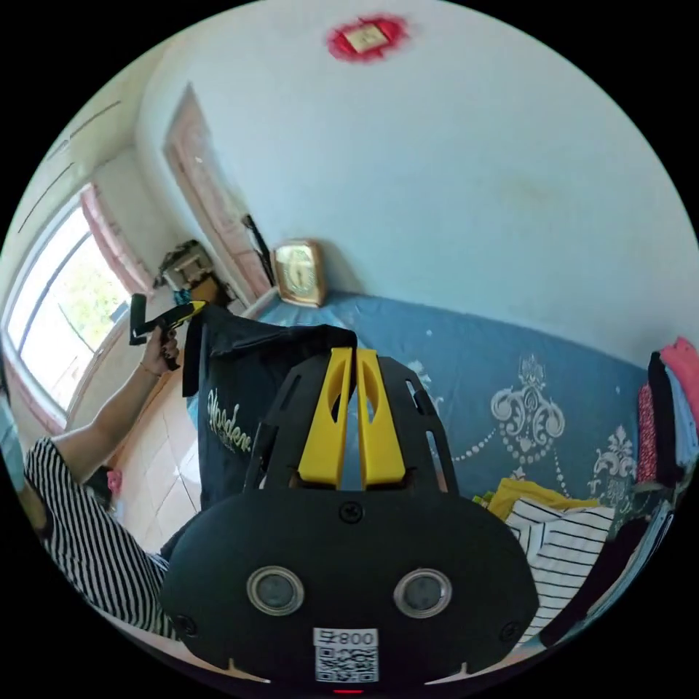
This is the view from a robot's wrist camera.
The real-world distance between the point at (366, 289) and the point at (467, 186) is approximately 70.5 centimeters.
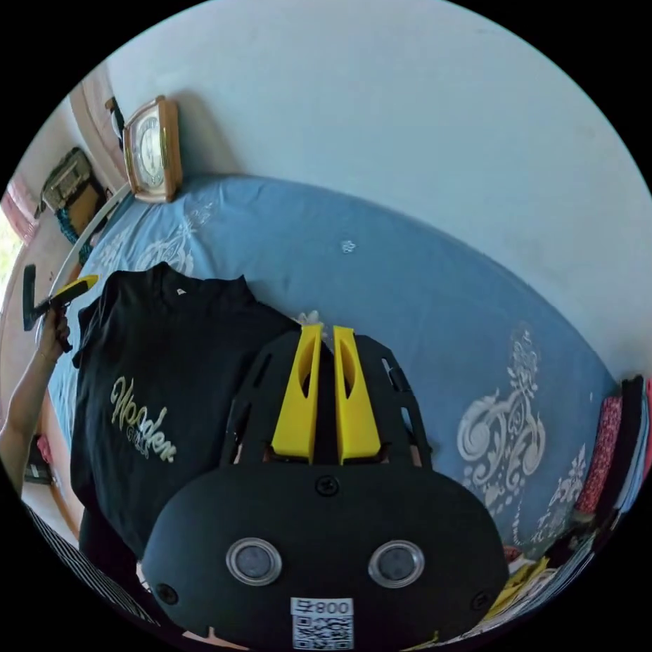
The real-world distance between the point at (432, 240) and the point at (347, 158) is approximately 26.0 centimeters.
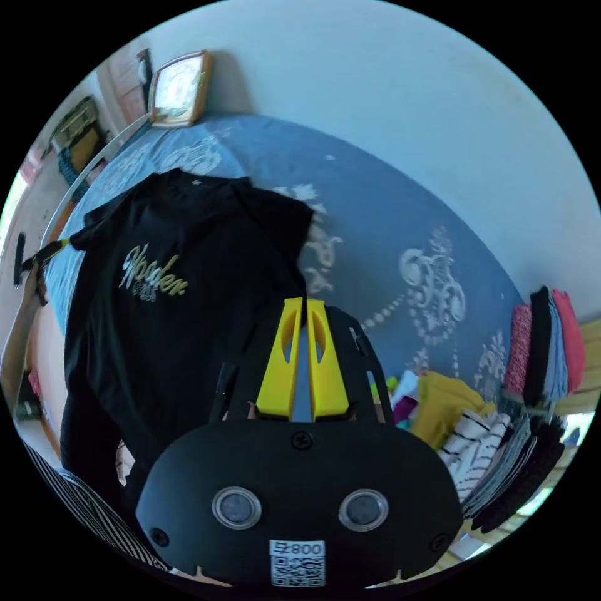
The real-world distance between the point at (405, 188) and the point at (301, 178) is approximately 34.9 centimeters.
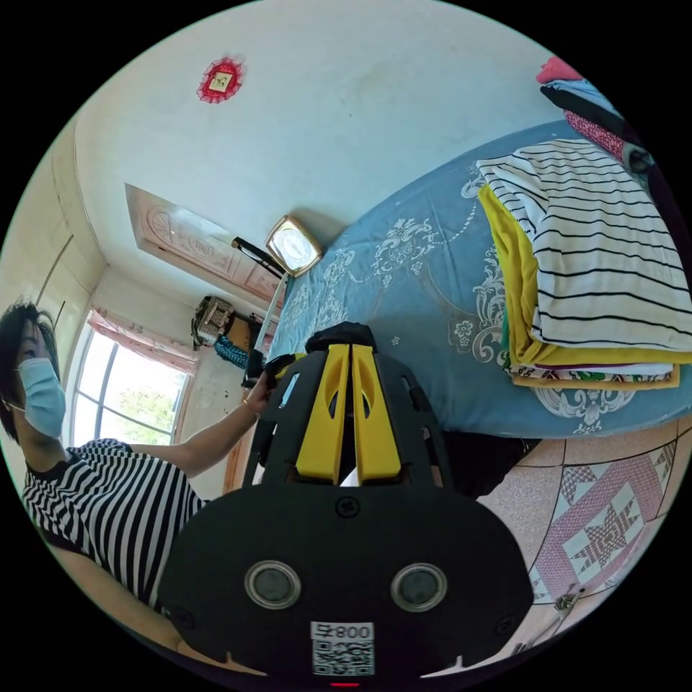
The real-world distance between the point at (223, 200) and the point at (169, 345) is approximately 280.3 centimeters.
